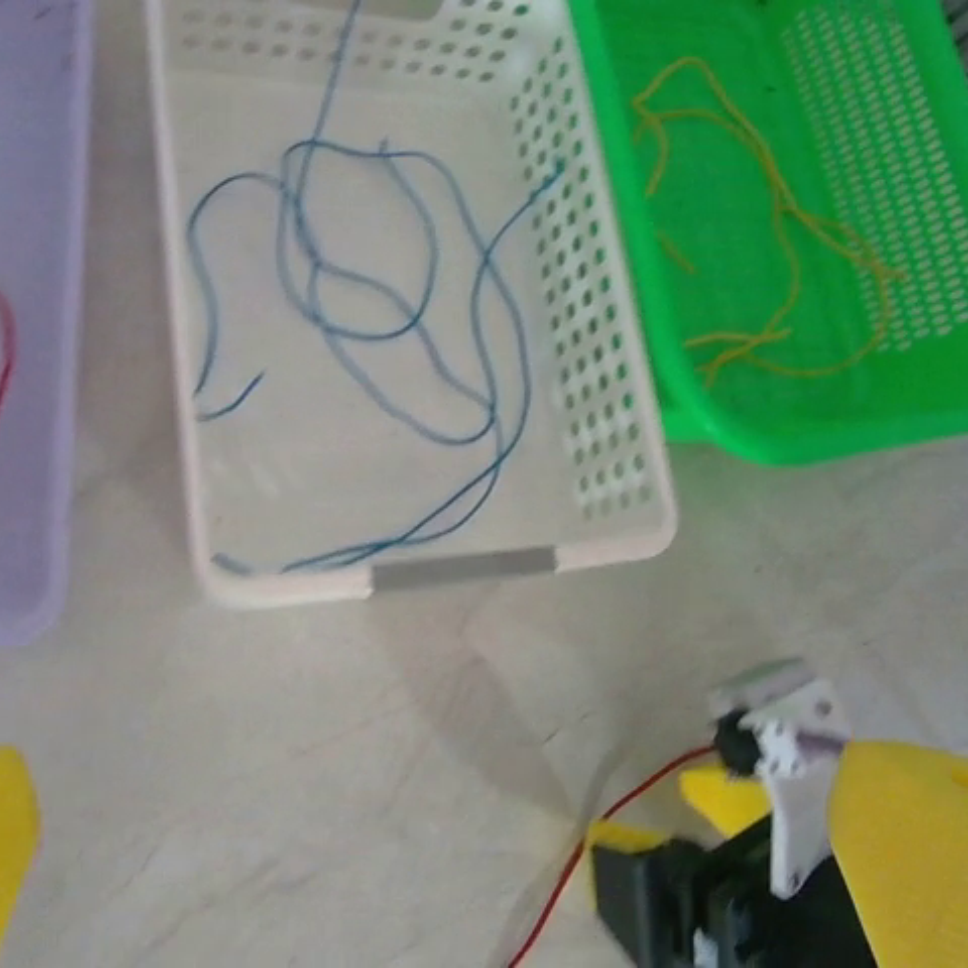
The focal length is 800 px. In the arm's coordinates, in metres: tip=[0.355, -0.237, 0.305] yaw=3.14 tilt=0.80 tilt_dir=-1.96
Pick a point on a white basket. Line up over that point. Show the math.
White basket: at (472, 81)
Where the gripper would land: (198, 731)
Offset right in the image ~ 0.124 m
Offset up in the image ~ 0.350 m
Image right, in the arm's axes = (cos(yaw), sin(yaw)) = (cos(3.14), sin(3.14)) = (-1.000, 0.002)
Image up, in the arm's axes = (-sin(yaw), cos(yaw)) = (-0.002, -1.000)
Move = offset right * image right + offset up * image up = 0.124 * (-1.000, 0.002) + 0.350 * (-0.002, -1.000) = (-0.125, -0.350) m
Goal = tip + move = (0.355, -0.237) + (-0.125, -0.350) = (0.230, -0.587) m
Distance to move = sqrt((-0.125)**2 + (-0.350)**2) = 0.372 m
Lined up before moving (within 0.02 m)? 0.372 >= 0.02, so no
